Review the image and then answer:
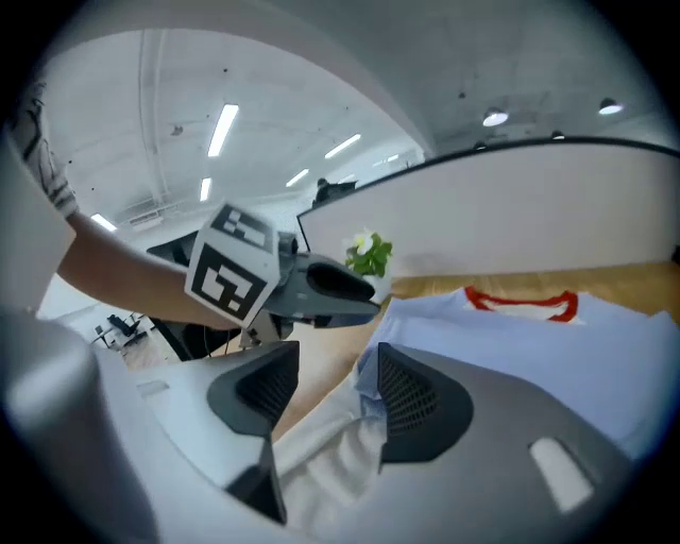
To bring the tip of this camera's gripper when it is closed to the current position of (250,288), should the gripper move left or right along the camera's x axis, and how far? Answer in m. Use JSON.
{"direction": "left", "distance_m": 0.058}

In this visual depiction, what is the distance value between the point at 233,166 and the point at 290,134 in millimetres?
1950

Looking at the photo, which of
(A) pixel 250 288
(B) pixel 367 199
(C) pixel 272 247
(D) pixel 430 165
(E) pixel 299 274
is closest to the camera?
(A) pixel 250 288

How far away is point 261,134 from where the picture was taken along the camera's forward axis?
9.876 ft

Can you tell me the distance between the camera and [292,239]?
16.0cm

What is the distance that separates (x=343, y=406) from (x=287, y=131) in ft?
16.177

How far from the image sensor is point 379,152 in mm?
4184

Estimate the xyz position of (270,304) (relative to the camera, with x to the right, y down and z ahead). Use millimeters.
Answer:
(-58, 32, 124)

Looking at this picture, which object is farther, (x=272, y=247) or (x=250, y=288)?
(x=272, y=247)

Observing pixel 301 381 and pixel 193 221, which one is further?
pixel 193 221

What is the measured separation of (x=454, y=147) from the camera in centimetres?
411.7

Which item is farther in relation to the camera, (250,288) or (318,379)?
(318,379)

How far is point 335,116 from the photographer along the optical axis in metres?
3.234

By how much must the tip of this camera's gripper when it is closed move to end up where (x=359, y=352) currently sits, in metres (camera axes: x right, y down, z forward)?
(0.035, 0.073, 0.108)

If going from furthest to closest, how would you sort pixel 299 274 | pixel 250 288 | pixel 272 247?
pixel 299 274 → pixel 272 247 → pixel 250 288

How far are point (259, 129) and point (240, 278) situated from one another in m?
4.508

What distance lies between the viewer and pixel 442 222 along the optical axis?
1.014 ft

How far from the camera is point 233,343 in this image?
0.320m

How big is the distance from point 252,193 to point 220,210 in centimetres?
634.7

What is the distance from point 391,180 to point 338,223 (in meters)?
0.201

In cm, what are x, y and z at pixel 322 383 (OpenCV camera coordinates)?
(-2.3, 15.3, 18.0)

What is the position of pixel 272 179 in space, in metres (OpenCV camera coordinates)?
(-2.640, -3.355, 5.530)

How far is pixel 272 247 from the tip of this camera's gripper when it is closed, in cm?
8.8

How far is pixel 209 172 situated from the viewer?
3.455 m

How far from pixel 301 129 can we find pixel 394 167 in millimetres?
2812

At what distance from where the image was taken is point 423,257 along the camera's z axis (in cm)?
36.7

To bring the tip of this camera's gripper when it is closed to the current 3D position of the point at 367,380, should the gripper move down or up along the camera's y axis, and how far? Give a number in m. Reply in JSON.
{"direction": "down", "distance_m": 0.076}
